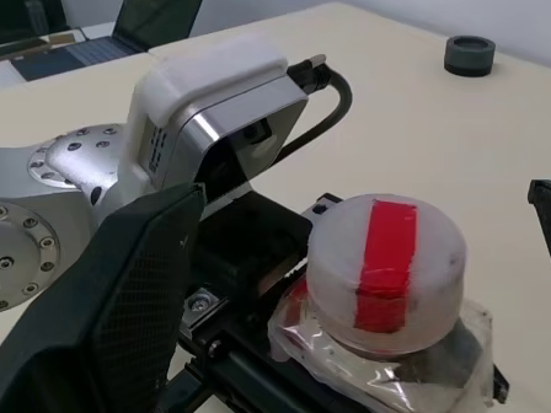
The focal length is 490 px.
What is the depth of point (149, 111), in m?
0.132
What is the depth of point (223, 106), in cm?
13.2
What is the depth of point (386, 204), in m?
0.136
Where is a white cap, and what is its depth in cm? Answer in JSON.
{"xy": [388, 253], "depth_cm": 11.9}
